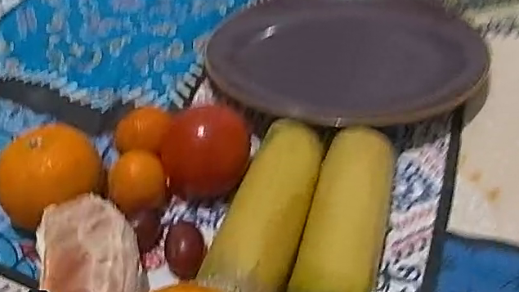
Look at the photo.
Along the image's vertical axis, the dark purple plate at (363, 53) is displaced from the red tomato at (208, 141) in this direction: up.
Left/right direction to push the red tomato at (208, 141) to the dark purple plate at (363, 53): right.
